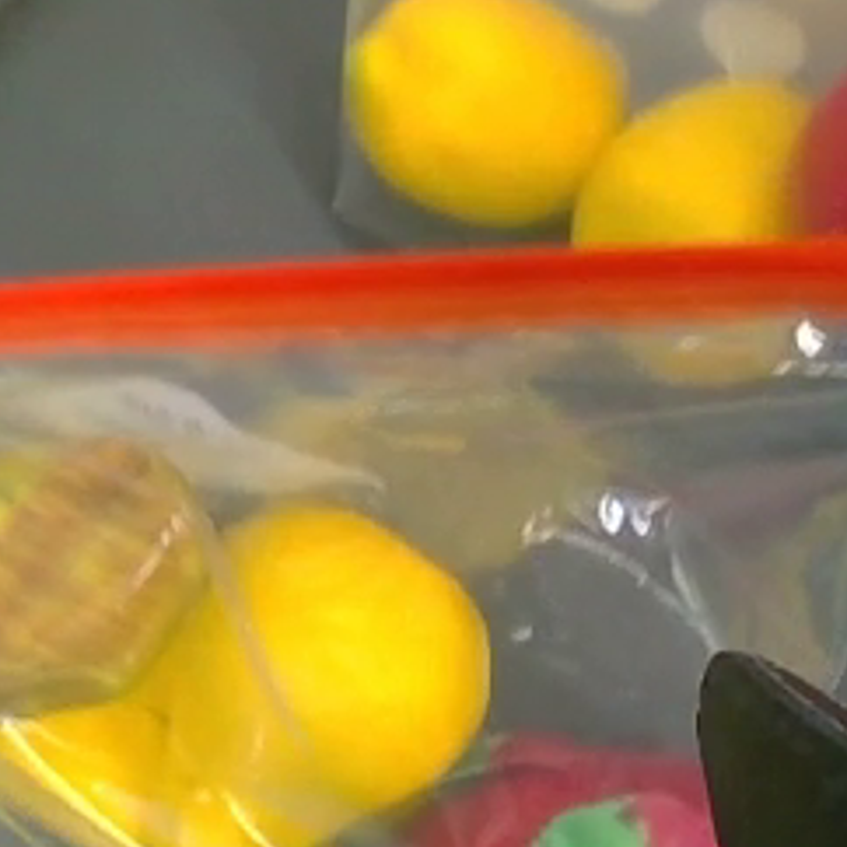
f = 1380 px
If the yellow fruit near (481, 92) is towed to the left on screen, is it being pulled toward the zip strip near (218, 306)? yes
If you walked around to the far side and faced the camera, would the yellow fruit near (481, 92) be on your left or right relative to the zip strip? left
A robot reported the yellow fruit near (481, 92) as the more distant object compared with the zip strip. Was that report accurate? yes
